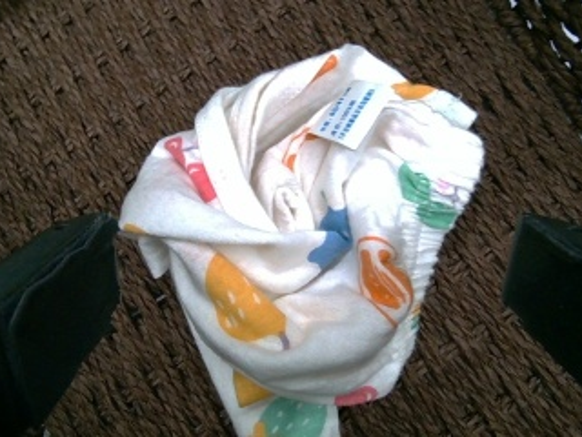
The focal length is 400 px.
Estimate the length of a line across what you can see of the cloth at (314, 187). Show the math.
True size: about 12.5 cm
Edges: (213, 379), (381, 62)
Size in the image = sqrt((381 - 213)^2 + (379 - 62)^2) = 359 px
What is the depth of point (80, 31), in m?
0.174
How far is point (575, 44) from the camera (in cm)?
15.0
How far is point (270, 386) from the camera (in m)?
0.115
